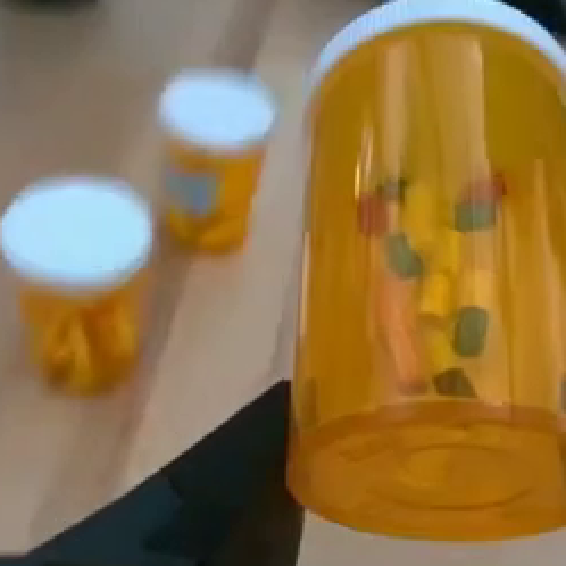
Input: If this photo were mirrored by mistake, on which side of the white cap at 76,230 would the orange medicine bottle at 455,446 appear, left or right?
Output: Left.
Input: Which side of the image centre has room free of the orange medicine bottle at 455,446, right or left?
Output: Left.
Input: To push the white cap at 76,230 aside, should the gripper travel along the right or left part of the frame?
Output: Left.
